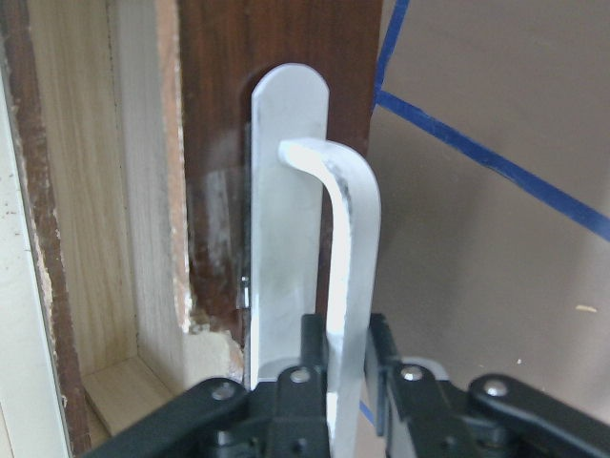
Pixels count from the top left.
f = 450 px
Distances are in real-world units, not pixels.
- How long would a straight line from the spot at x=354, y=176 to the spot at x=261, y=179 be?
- 1.2 inches
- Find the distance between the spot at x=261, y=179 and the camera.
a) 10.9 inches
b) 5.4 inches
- b)
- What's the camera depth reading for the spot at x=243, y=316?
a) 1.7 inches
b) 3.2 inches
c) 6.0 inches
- c)
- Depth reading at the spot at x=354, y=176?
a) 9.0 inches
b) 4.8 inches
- b)
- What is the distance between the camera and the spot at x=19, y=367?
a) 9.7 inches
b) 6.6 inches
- a)
